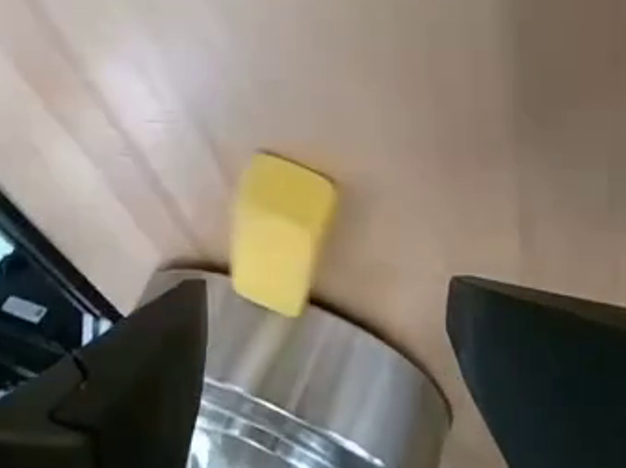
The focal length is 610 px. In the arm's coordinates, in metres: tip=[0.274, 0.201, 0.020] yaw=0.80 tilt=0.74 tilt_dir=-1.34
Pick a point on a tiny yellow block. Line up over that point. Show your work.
Tiny yellow block: at (286, 197)
Spot straight below the gripper: (394, 184)
Gap right in the picture ≈ -0.020 m
Gap up in the picture ≈ -0.005 m
Picture right, in the arm's axes = (cos(yaw), sin(yaw)) = (cos(0.80), sin(0.80)) = (0.697, 0.717)
Picture up, in the arm's axes = (-sin(yaw), cos(yaw)) = (-0.717, 0.697)
Move = gap right * picture right + gap up * picture up = -0.020 * (0.697, 0.717) + (-0.005) * (-0.717, 0.697) = (-0.010, -0.018) m
Goal = tip + move = (0.274, 0.201) + (-0.010, -0.018) = (0.264, 0.183) m
Length of the move = sqrt((-0.010)^2 + (-0.018)^2) = 0.021 m
Lined up to begin with (within 0.02 m)? 0.021 >= 0.02, so no
